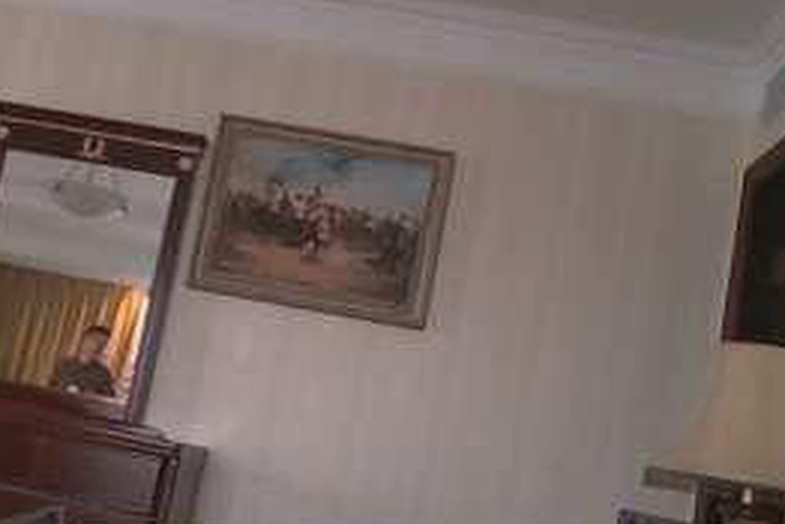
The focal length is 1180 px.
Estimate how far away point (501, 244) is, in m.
3.854
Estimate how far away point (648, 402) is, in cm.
372.7
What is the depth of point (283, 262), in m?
3.897
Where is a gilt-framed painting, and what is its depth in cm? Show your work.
Location: (322, 223)
Edges: (204, 199), (440, 241)
Apparent size = sqrt((440 - 204)**2 + (241 - 199)**2) = 240 px
Physical size ~ 79.8 cm
Depth = focal length * physical size / apparent size = 1180 * 79.8 / 240 = 392.4 cm
